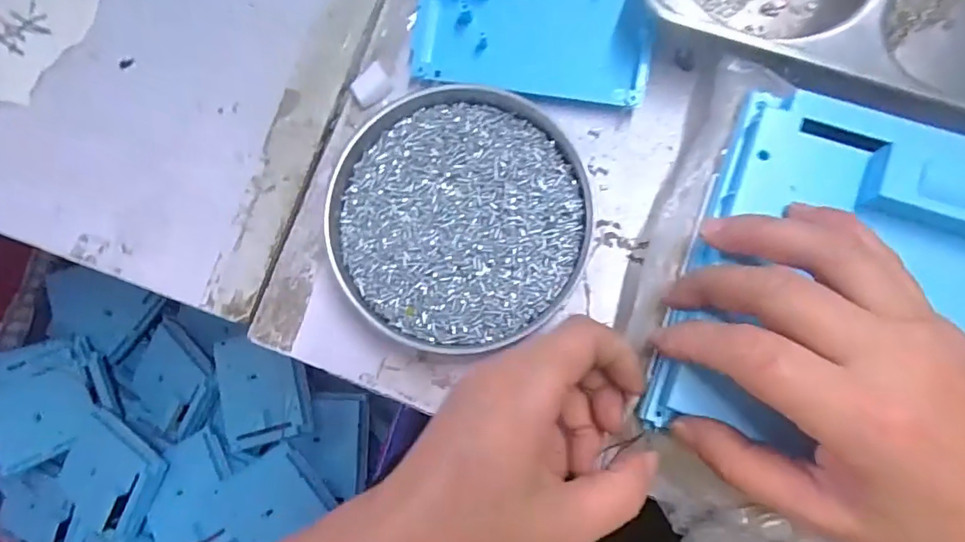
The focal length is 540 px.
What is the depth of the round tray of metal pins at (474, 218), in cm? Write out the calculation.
Edge pixels: (458, 84), (458, 354)
Actual size ≈ 14.2 cm
Apparent size = 354 - 84 = 270 px
Distance = focal length · actual size / apparent size = 540 · 14.2 / 270 = 28.4 cm
